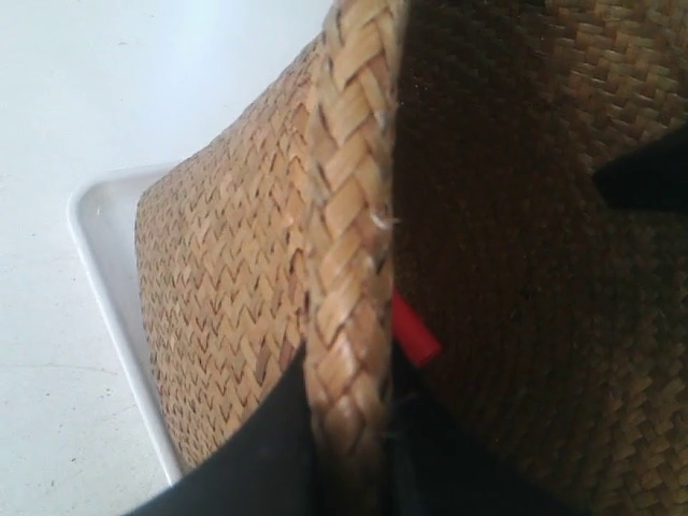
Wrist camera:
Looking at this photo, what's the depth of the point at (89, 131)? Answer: 36.5 cm
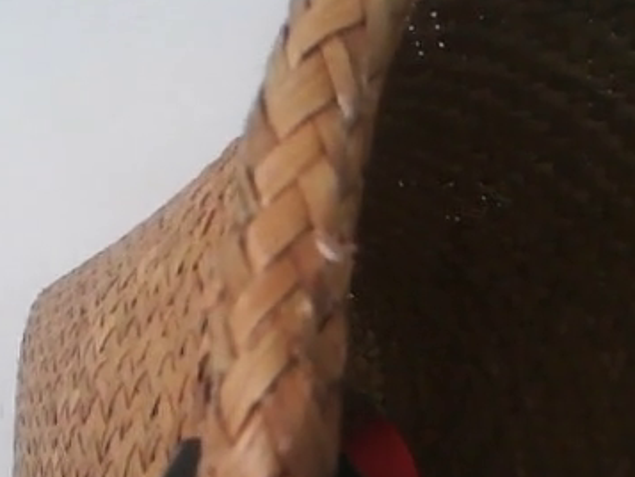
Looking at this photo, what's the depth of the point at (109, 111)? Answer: 55.0 cm
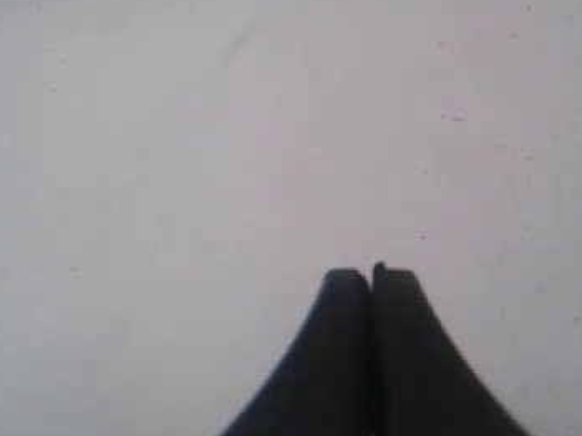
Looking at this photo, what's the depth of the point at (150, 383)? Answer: 28.6 cm
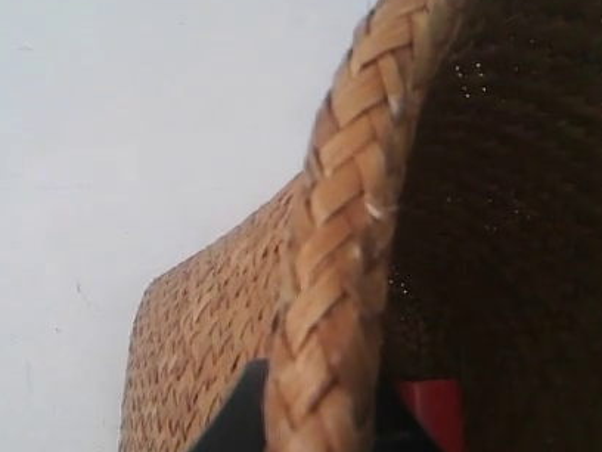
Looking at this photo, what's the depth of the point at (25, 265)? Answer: 41.0 cm
